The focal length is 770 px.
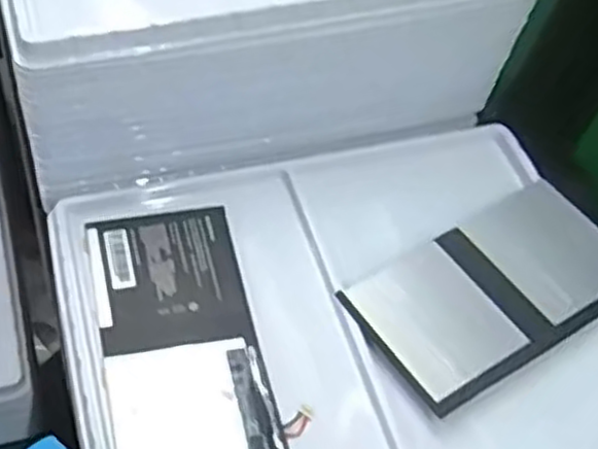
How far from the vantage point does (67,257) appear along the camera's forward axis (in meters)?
0.470

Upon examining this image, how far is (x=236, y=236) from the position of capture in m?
0.502

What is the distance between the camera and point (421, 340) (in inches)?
18.45

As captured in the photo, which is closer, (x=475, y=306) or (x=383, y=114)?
(x=475, y=306)

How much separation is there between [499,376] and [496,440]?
0.039 metres

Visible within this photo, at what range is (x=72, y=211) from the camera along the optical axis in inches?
19.23

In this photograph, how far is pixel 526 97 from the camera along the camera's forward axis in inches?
22.62

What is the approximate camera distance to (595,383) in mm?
473

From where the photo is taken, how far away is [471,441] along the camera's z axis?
0.440 m

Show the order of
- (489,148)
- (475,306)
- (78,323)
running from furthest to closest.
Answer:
(489,148) > (475,306) > (78,323)

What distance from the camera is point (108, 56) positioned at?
0.443m

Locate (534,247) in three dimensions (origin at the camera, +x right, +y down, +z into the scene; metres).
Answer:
(0.145, 0.015, 0.524)

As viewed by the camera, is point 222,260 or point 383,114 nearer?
point 222,260

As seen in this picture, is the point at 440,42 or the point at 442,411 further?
the point at 440,42

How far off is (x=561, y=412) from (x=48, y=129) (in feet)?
1.117

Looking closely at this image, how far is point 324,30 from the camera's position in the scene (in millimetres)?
485

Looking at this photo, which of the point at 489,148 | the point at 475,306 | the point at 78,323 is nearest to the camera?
the point at 78,323

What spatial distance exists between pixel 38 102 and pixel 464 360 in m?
0.292

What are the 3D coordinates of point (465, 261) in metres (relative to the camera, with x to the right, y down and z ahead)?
(0.102, 0.023, 0.514)

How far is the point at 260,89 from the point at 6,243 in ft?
1.027

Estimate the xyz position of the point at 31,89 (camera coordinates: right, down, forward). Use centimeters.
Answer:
(-15.9, -8.1, 44.3)

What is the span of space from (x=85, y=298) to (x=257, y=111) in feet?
0.557

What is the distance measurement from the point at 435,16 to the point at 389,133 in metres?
0.101
